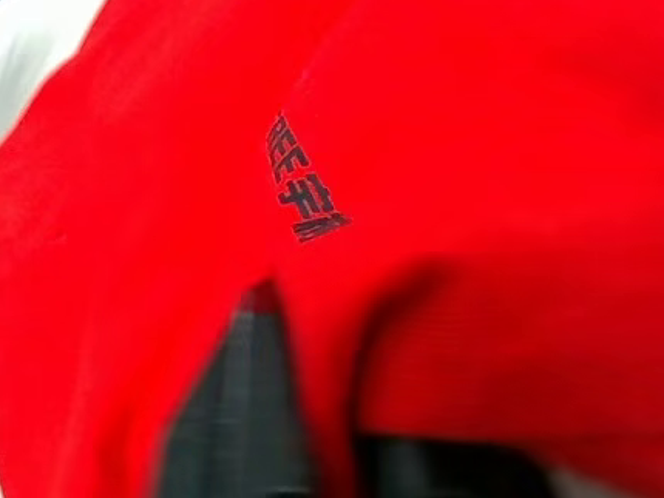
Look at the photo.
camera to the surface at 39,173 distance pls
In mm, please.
Approximately 210 millimetres.
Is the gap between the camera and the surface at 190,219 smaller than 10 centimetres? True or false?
False.
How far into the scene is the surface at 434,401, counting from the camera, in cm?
The camera is 6.5 centimetres from the surface at 434,401.
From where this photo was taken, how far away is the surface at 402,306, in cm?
That's 6.6 centimetres.
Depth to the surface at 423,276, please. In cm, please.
Around 6.7 centimetres.
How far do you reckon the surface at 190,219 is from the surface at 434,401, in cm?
Around 8.6 centimetres.
